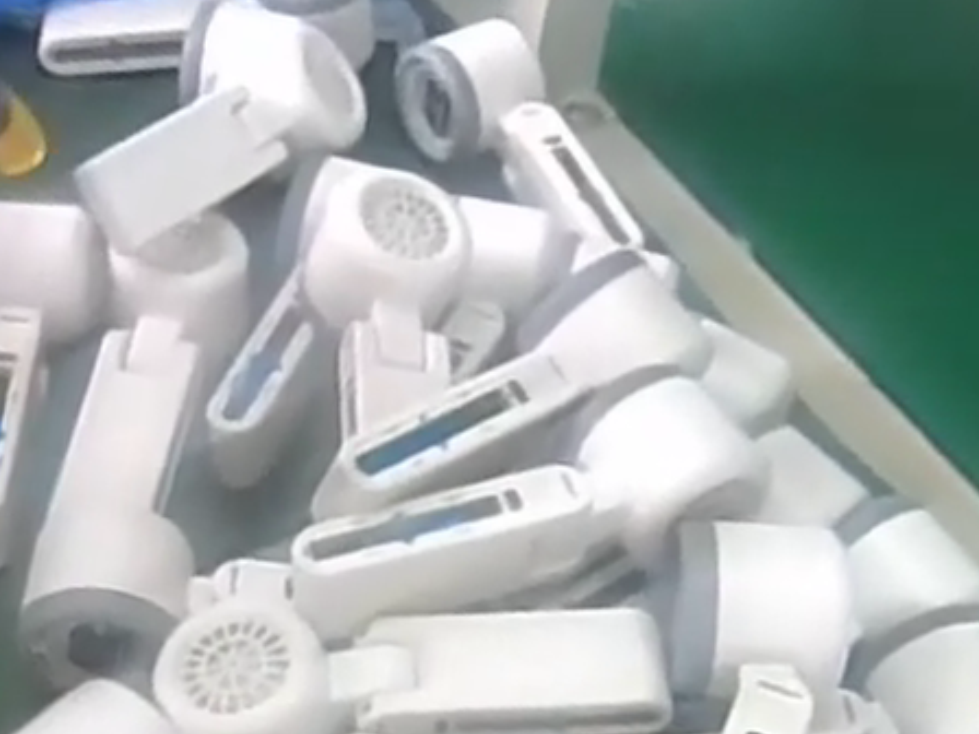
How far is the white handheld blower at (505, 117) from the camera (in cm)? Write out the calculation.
Opposite edges: (453, 29), (592, 255)
Physical size ~ 12.7 cm
Size in the image = sqrt((592 - 453)**2 + (255 - 29)**2) = 265 px
Focal length ~ 1590 px
Depth = focal length * physical size / size in the image = 1590 * 12.7 / 265 = 76.2 cm
